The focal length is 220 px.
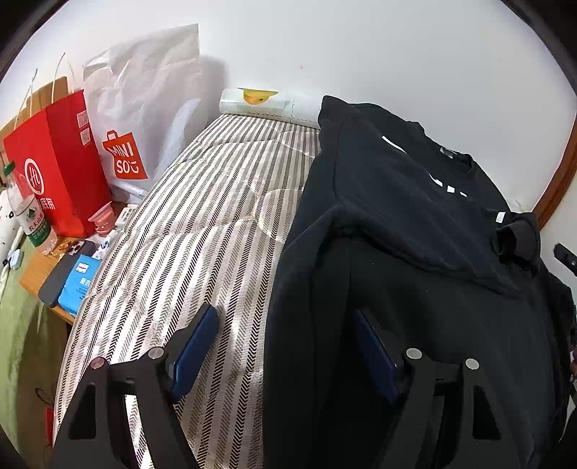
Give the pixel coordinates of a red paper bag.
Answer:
[54, 159]

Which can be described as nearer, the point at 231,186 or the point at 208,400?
the point at 208,400

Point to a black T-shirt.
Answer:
(414, 202)

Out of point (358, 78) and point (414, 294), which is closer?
point (414, 294)

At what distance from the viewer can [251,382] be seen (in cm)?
9.2

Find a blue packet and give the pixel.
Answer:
(77,285)

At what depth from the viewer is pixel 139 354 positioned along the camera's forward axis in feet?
0.283

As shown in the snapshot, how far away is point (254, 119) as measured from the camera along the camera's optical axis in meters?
0.295

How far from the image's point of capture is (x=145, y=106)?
0.722ft

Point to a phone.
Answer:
(61,274)

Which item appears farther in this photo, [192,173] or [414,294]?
[192,173]

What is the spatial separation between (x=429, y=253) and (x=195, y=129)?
35.6 centimetres

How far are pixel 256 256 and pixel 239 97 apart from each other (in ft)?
0.911

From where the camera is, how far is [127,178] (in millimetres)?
298

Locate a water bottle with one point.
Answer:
[29, 213]

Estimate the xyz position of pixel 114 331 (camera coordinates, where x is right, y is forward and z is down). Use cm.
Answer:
(-9.5, 8.9, 4.6)

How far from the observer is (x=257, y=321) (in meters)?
0.113

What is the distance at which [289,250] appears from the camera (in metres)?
0.120

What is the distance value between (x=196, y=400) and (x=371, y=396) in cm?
8.4

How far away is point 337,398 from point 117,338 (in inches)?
4.65

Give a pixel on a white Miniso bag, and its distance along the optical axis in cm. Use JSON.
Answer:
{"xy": [144, 119], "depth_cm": 23.1}

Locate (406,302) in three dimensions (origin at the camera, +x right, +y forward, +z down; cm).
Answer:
(7.3, 11.6, 3.2)

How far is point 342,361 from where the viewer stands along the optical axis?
9.5 centimetres
